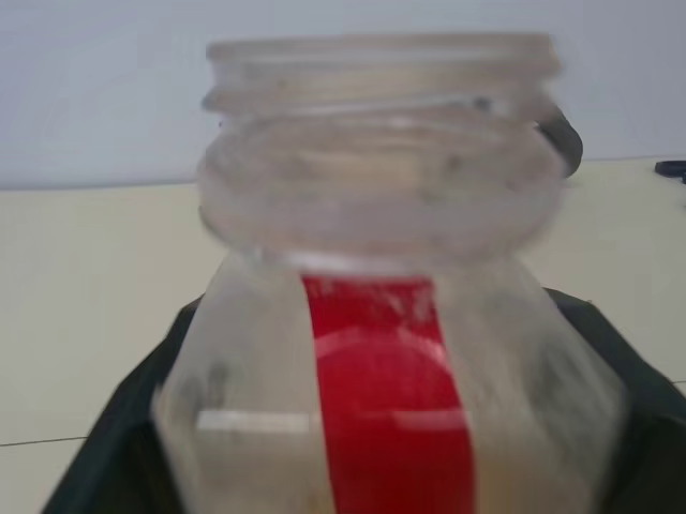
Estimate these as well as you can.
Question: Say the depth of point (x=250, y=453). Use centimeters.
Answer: 9.5 cm

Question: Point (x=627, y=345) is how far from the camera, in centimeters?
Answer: 7.3 cm

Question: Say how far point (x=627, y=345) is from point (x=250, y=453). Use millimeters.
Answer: 79 mm

